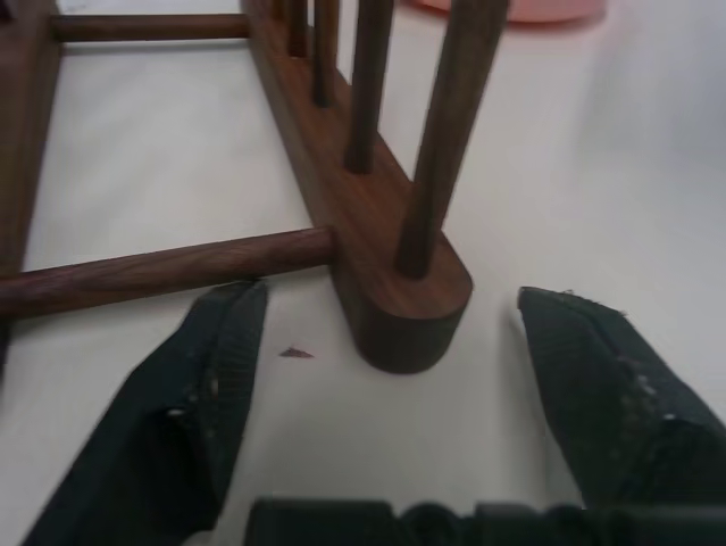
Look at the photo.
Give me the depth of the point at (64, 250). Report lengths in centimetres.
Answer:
12.1 cm
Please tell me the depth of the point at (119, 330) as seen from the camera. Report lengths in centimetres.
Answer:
10.1 cm
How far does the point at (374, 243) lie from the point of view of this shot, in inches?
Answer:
4.0 in
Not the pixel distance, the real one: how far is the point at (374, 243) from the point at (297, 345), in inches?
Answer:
1.2 in
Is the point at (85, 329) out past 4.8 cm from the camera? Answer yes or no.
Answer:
yes
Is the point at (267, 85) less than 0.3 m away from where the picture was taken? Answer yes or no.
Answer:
yes
